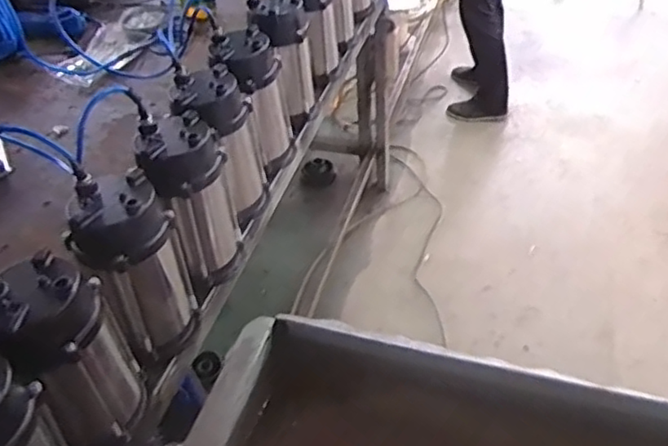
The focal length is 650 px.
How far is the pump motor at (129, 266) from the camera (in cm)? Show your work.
Edges: (78, 181), (182, 346)
True span ~ 27.0 cm
Span in pixels = sqrt((182 - 78)**2 + (346 - 181)**2) = 195 px
Depth = focal length * true span / span in pixels = 650 * 27.0 / 195 = 90.0 cm
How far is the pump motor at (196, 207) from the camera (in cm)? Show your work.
Edges: (145, 117), (224, 279)
True span ~ 27.7 cm
Span in pixels = sqrt((224 - 145)**2 + (279 - 117)**2) = 180 px
Depth = focal length * true span / span in pixels = 650 * 27.7 / 180 = 100.0 cm
